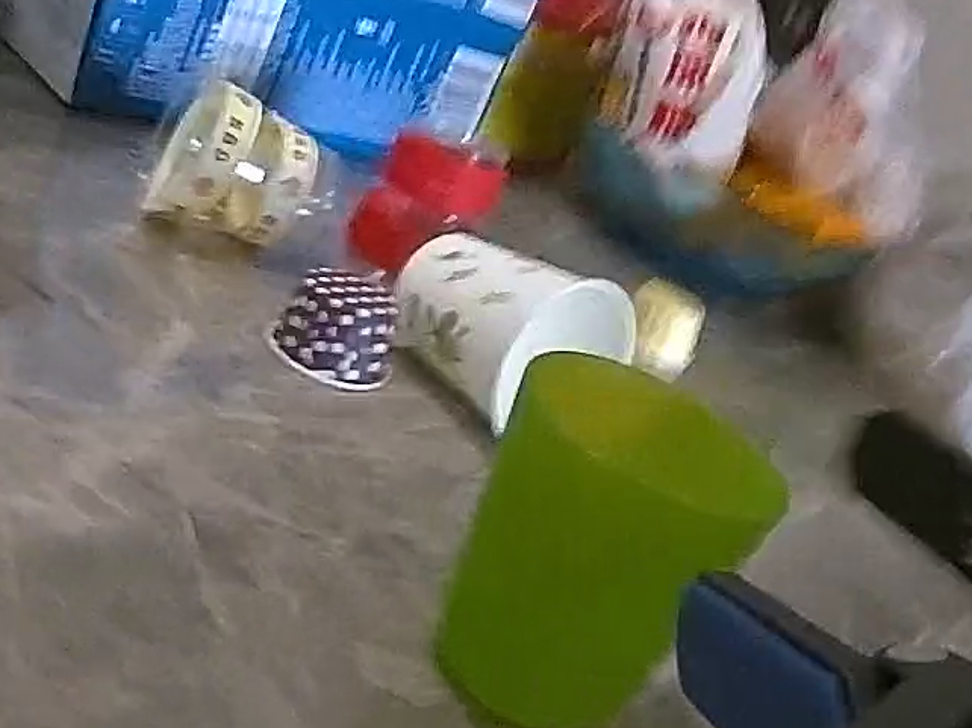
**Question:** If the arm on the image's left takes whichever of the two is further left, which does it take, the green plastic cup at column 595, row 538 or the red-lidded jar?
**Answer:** The red-lidded jar

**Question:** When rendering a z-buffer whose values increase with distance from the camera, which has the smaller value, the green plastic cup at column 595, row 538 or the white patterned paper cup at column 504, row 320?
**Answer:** The green plastic cup

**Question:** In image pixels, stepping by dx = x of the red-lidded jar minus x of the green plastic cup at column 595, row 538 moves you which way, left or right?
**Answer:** Left

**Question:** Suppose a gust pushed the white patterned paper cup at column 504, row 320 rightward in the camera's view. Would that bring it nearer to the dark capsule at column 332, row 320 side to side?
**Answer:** No

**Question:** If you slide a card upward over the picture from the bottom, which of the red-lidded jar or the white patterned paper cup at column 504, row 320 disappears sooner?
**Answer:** The white patterned paper cup

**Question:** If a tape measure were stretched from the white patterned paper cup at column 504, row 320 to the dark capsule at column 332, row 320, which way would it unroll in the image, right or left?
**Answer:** Left

